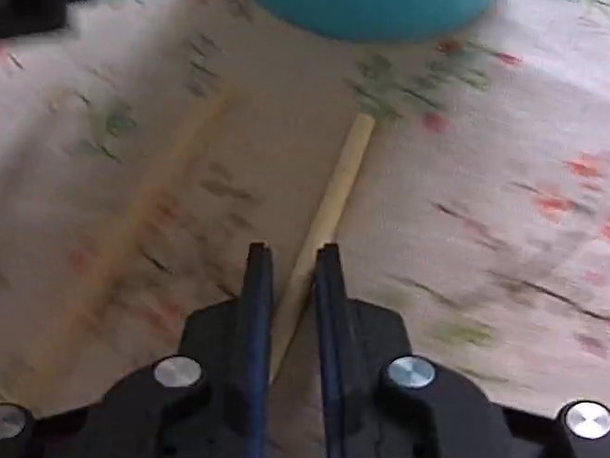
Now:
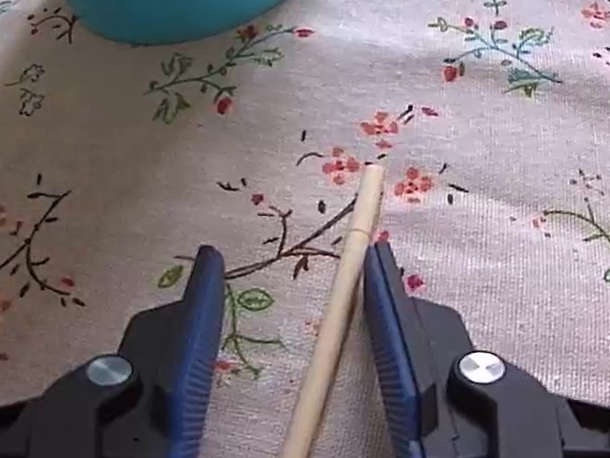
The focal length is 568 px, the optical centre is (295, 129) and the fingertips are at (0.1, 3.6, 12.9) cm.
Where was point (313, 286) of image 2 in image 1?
[536, 323]
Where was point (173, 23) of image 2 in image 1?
[373, 21]
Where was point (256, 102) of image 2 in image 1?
[472, 126]
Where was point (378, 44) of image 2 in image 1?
[581, 85]
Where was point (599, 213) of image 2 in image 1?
out of view
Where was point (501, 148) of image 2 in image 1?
out of view
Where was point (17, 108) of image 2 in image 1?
[185, 85]
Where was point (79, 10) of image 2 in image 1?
out of view
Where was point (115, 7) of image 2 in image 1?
out of view
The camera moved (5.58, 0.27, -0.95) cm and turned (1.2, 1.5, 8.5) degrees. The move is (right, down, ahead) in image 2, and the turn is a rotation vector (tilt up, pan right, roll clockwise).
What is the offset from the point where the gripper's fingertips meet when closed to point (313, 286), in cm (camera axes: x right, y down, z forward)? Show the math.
In image 1: (536, 323)
Lens distortion: too large to triangulate
Depth ≈ 12.9 cm
Right of the camera = (x − centre x) × depth ÷ focal length = (313 − 295) × 12.9 ÷ 568 = 0.4 cm
Down from the camera = (y − centre y) × depth ÷ focal length = (286 − 129) × 12.9 ÷ 568 = 3.6 cm
From the fingertips = (right, down, depth) − fingertips = (0.4, 3.6, 12.9) − (0.1, 3.6, 12.9) = (0.3, 0.0, 0.0) cm
Would the fingertips close on that exact spot? yes
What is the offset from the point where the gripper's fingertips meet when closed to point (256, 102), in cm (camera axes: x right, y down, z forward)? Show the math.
In image 1: (472, 126)
Lens distortion: small
With the camera's turn undone = (472, 126) rotated by (-1.2, -1.5, -8.5) degrees = (454, 113)
Shift in x = 454 − 256 = 198 px
Pixels from centre = 454 − 295 = 159 px
Depth = (focal length × move right − pixels from centre × move ahead) ÷ shift = (568 × 5.58 − 159 × (-0.95)) ÷ 198 = (3169.44 − (-151.05)) ÷ 198 = 3320.49 ÷ 198 = 16.8 cm
Right of the camera = (x − centre x) × depth ÷ focal length = (256 − 295) × 16.8 ÷ 568 = -1.2 cm
Down from the camera = (y − centre y) × depth ÷ focal length = (102 − 129) × 16.8 ÷ 568 = -0.8 cm
From the fingertips = (right, down, depth) − fingertips = (-1.2, -0.8, 16.8) − (0.1, 3.6, 12.9) = (-1.3, -4.4, 3.9) cm
Would the fingertips close on that exact spot? no
